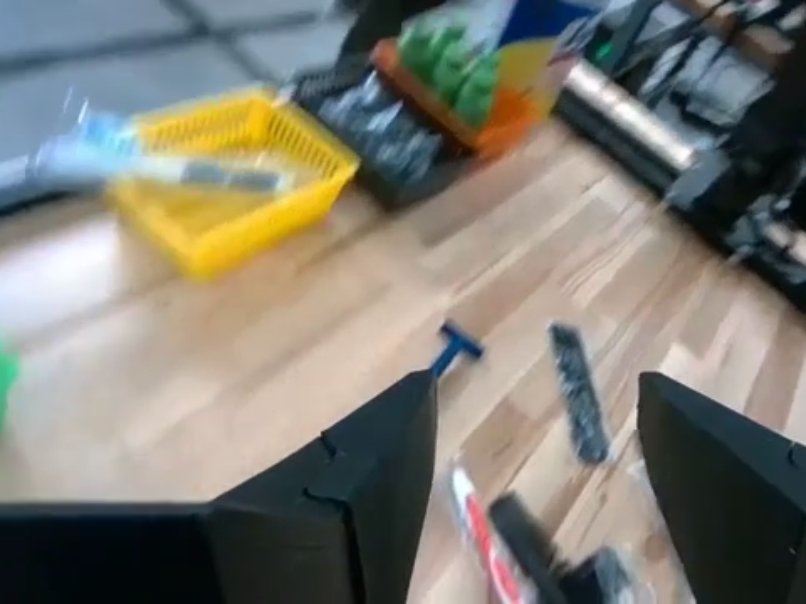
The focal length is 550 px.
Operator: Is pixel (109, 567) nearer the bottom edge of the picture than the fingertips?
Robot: Yes
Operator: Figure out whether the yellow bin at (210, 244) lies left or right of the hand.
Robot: Left
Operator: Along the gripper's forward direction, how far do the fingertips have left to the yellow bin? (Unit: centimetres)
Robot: Approximately 24.8 centimeters
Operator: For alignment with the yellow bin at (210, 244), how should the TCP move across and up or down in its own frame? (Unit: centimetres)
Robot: Left: 19.0 centimeters / down: 2.7 centimeters
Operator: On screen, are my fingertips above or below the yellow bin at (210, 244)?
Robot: Below
